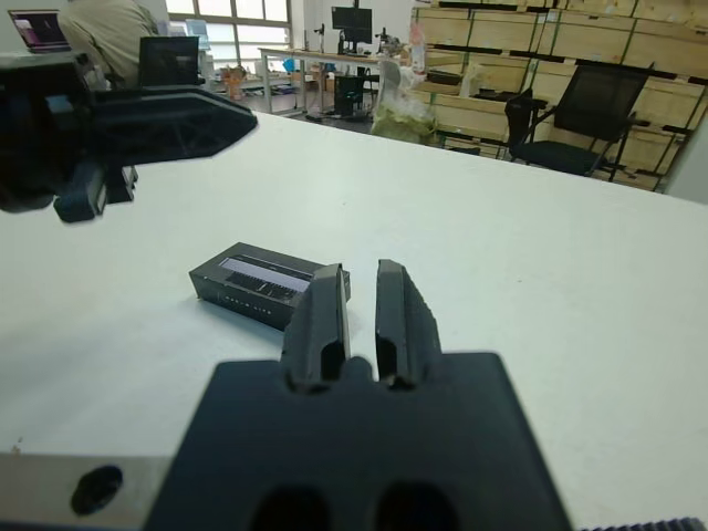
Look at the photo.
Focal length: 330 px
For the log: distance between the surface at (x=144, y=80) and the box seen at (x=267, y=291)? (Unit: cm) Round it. 243 cm.
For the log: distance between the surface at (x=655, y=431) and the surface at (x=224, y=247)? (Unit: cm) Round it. 36 cm.
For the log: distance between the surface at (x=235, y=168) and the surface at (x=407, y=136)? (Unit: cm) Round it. 230 cm.
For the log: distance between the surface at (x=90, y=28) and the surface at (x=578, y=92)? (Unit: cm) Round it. 291 cm.
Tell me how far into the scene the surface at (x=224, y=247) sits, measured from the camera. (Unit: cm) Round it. 32 cm.
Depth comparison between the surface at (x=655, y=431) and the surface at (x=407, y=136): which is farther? The surface at (x=407, y=136).
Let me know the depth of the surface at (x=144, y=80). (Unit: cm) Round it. 193 cm.
